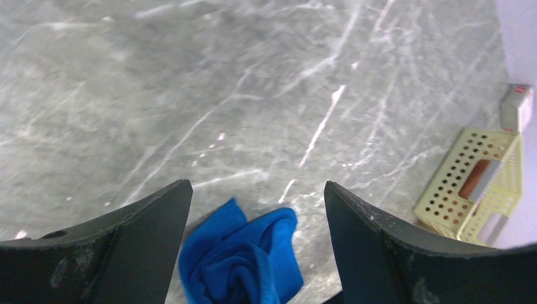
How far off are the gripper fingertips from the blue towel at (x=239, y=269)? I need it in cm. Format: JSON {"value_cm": 12.1}
